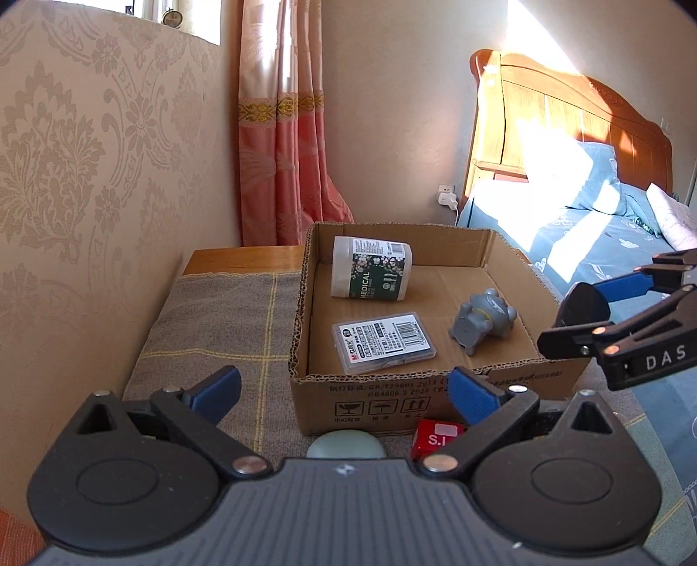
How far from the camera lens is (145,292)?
1.114 feet

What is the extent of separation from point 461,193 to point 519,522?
1.650 metres

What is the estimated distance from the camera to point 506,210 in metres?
1.069

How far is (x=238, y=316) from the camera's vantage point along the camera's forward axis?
1.137ft

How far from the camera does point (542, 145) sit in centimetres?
113.8

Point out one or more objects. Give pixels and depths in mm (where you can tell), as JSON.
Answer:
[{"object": "checked cloth", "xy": [209, 314], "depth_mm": 344}, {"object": "pink curtain", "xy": [283, 131], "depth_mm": 750}, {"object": "small red block", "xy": [435, 436], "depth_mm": 218}, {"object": "wooden headboard", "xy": [544, 105], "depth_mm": 1102}, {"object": "cardboard box", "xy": [392, 392], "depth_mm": 209}, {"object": "clear flat plastic case", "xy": [383, 342]}]

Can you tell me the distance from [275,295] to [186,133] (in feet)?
1.051

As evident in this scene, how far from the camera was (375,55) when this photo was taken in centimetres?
108.3

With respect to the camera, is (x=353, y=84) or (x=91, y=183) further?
(x=353, y=84)

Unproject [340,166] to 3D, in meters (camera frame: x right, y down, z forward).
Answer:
(-0.015, -0.553, 1.360)

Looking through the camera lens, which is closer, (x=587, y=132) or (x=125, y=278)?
(x=125, y=278)

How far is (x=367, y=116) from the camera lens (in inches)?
48.99

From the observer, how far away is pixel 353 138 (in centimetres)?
129.7

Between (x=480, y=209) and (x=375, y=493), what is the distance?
1380 millimetres

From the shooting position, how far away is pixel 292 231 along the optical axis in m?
0.937

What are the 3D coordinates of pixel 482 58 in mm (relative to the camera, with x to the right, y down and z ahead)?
(593, -999, 1021)

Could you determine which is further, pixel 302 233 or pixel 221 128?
pixel 302 233

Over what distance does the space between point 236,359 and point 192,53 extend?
50.0cm
